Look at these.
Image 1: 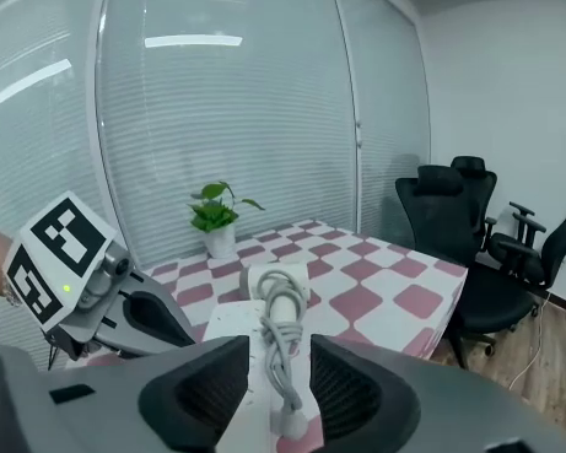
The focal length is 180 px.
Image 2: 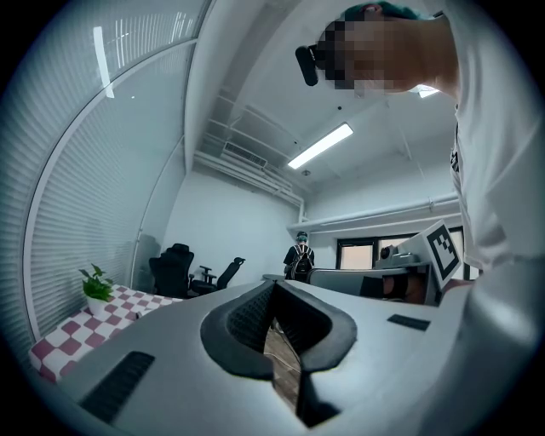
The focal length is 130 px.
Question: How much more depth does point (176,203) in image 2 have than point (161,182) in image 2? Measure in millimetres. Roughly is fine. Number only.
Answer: 981

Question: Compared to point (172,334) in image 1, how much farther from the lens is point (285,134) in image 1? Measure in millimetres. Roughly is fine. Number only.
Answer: 562

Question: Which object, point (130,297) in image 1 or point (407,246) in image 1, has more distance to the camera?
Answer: point (407,246) in image 1

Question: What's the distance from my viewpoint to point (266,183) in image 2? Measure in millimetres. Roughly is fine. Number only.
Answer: 2825

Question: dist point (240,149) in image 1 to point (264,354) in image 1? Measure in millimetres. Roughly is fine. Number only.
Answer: 649

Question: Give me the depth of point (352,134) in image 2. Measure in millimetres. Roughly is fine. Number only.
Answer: 1873

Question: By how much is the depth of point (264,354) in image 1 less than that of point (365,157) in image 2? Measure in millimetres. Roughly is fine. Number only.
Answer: 2029

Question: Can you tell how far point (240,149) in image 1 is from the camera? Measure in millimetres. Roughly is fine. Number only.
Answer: 655

